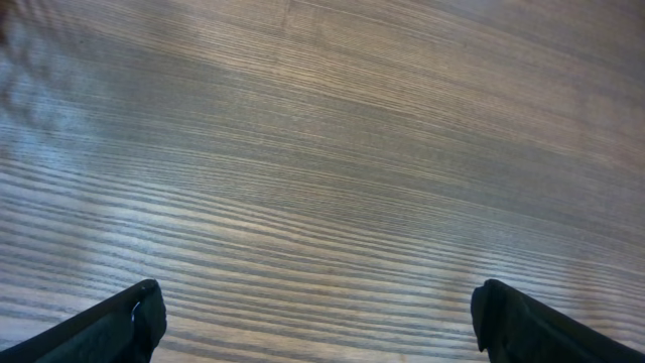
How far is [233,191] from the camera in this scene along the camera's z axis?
271mm

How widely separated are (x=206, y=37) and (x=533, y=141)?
365 millimetres

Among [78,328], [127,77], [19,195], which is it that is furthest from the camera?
[127,77]

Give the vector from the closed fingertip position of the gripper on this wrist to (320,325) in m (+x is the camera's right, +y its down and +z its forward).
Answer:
(-0.001, 0.079, 0.163)

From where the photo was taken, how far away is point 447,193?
32.0cm

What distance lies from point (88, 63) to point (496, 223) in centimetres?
40.0

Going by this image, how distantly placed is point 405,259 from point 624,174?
313mm

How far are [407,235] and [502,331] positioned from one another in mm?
215

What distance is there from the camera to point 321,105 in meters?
0.32

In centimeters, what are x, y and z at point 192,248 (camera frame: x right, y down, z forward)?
(-10.1, 5.1, 25.2)

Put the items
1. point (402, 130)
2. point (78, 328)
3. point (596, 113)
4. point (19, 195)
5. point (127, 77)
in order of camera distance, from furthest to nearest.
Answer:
point (596, 113) > point (402, 130) > point (127, 77) > point (19, 195) > point (78, 328)

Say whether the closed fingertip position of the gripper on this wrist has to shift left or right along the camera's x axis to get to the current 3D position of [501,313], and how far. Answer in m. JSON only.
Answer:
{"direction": "right", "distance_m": 0.048}

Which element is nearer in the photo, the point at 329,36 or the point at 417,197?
the point at 417,197

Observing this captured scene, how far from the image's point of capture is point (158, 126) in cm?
27.2

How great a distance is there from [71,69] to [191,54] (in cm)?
9.6

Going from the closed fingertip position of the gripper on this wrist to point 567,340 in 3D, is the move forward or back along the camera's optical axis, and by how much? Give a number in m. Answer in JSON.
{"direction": "back", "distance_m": 0.032}

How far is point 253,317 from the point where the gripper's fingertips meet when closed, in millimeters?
176

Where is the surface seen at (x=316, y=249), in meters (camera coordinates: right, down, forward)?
(-0.006, 0.056, 0.274)

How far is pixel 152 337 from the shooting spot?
0.09m

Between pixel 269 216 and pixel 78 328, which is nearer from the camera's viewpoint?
pixel 78 328

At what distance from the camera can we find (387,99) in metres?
0.34

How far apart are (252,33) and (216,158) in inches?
5.31

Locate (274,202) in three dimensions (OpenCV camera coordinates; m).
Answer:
(-0.042, 0.017, 0.277)

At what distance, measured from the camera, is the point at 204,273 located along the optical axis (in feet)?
0.81

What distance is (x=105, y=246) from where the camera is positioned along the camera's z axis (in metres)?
0.24

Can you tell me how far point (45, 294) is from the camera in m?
0.22

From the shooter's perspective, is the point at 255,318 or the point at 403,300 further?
the point at 403,300
